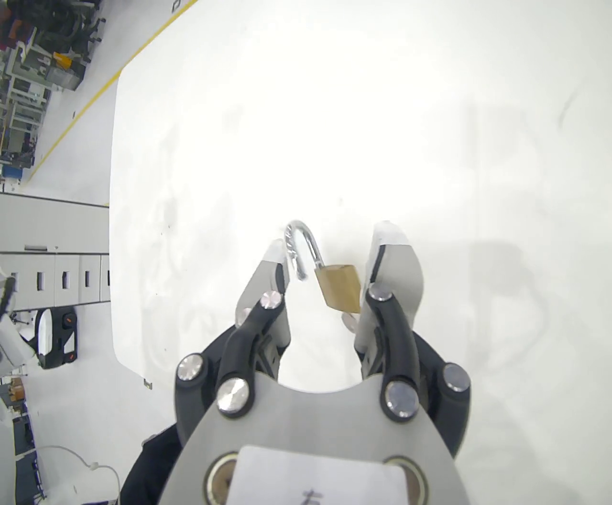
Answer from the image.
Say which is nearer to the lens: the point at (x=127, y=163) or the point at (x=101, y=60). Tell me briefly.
The point at (x=127, y=163), I think.
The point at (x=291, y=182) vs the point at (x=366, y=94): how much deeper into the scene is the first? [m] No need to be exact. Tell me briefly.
About 0.04m further away.
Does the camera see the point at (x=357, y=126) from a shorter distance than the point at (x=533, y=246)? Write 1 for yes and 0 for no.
0
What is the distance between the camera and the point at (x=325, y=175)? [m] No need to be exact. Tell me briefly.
0.20m or so.
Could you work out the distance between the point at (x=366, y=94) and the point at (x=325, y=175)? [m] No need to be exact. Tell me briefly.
I get 0.07m.
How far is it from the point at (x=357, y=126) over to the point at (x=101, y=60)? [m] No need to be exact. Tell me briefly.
Just about 4.27m.
